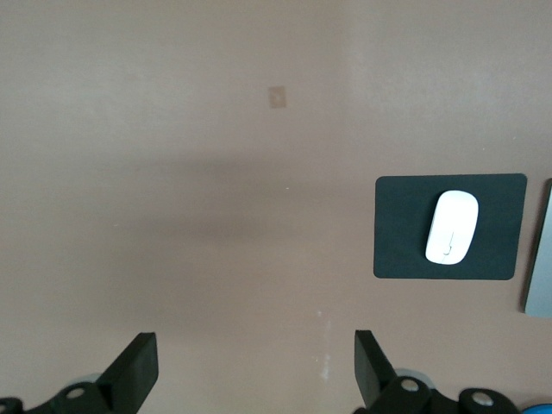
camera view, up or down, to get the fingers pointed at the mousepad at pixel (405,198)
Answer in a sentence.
To point straight at the mousepad at pixel (405,198), the robot's hand shifts in its camera picture up.

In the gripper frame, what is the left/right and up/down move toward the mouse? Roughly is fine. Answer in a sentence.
Aligning the claw with the mouse in the end effector's frame takes 26 cm right and 3 cm up.

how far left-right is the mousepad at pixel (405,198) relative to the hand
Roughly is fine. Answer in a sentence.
The lateral move that lines the hand up with the mousepad at pixel (405,198) is 20 cm right.

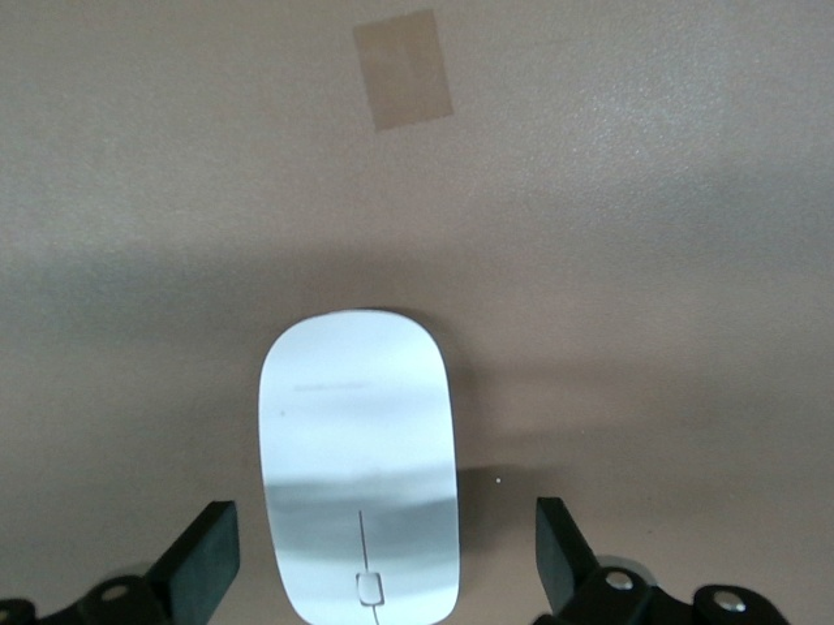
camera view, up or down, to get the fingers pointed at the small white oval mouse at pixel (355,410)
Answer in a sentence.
To point straight at the small white oval mouse, the robot's hand shifts in its camera picture up.

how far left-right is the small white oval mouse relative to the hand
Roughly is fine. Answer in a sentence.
The lateral move that lines the hand up with the small white oval mouse is 1 cm left.

